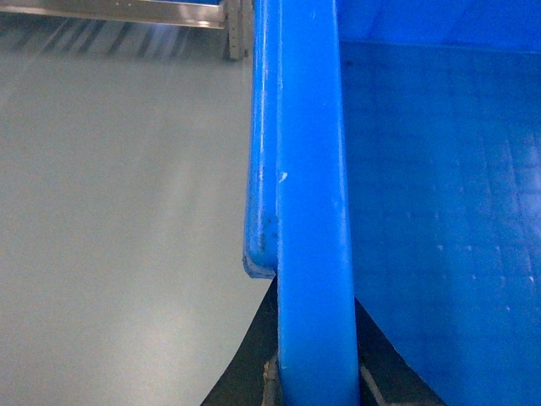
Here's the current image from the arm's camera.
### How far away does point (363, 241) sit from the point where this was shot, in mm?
Roughly 241 millimetres

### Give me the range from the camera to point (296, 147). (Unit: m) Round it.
Roughly 0.07 metres

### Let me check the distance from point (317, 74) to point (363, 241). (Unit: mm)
Roughly 178 millimetres

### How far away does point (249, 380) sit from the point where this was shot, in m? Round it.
Roughly 0.07 metres

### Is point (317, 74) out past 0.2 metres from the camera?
No

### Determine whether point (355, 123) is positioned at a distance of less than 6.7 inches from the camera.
No

